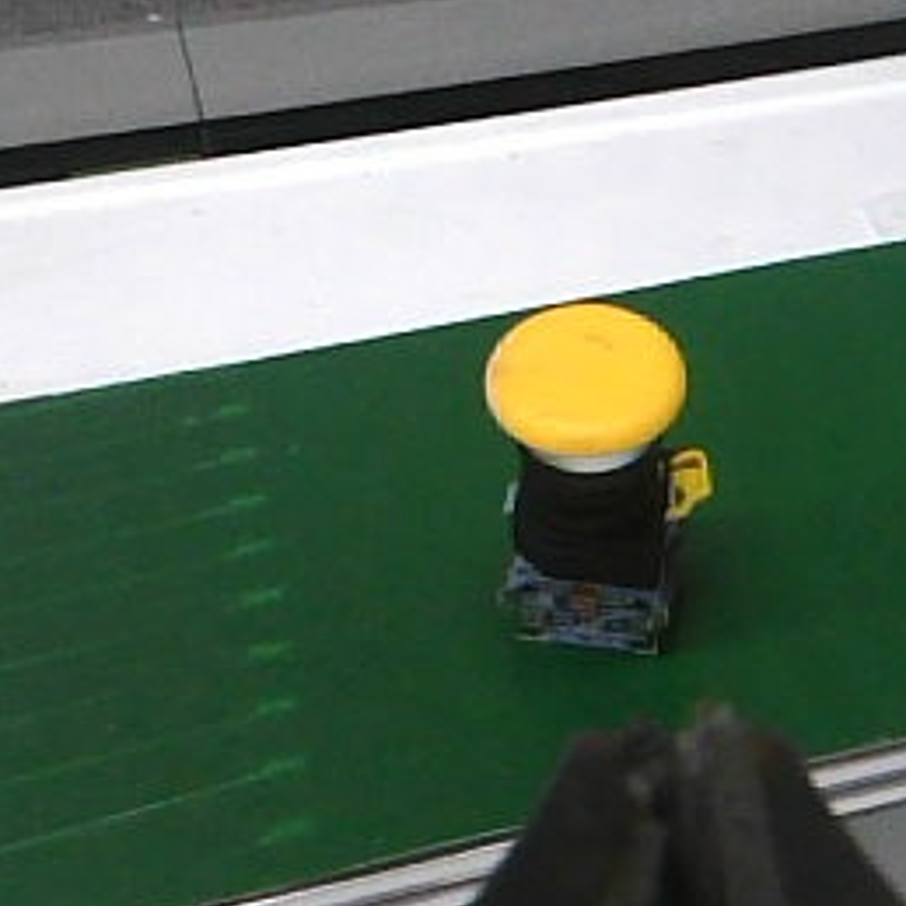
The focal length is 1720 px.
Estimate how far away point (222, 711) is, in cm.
35.7
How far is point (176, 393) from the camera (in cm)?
41.9
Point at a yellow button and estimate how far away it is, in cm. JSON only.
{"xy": [585, 379], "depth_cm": 32.7}
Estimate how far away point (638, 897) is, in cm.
8.8
